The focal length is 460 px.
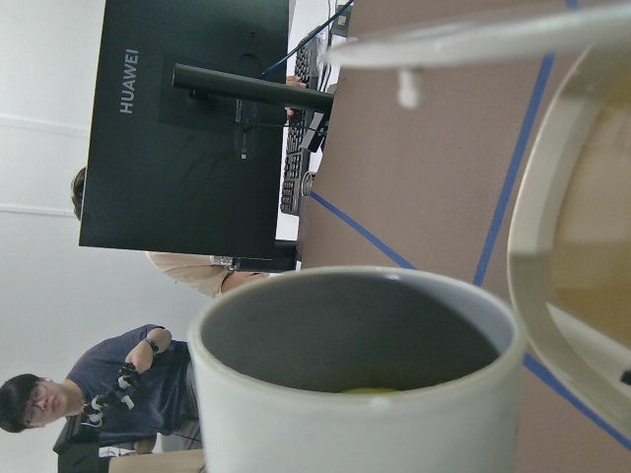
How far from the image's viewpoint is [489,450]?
0.09 m

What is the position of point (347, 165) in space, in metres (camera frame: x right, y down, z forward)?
(0.043, -0.098, 0.635)

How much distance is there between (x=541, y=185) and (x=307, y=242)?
0.60 meters

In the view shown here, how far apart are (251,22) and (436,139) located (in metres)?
0.54

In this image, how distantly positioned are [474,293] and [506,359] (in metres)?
0.04

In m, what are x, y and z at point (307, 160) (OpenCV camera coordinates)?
(-0.022, -0.174, 1.060)

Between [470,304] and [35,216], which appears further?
[35,216]

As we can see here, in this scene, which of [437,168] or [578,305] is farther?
[437,168]

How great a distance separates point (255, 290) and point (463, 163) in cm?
31.9

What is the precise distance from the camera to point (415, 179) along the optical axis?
0.48 m

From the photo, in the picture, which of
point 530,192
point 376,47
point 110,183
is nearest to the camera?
point 530,192

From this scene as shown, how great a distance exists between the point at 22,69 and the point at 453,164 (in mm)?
2407

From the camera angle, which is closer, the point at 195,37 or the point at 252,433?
the point at 252,433

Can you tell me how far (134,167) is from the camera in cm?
72.7

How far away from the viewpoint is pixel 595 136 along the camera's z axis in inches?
6.45

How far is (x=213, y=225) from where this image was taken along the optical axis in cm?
77.8

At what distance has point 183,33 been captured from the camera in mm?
774

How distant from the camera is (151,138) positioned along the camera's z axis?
74.0 centimetres

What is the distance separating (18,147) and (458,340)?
260.2 cm

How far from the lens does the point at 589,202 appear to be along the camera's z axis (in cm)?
17.3

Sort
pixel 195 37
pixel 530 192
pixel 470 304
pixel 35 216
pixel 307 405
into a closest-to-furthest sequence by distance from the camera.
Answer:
pixel 307 405 < pixel 470 304 < pixel 530 192 < pixel 195 37 < pixel 35 216

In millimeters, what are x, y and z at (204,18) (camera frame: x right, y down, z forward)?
(-195, -378, 793)

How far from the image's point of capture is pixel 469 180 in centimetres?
40.1
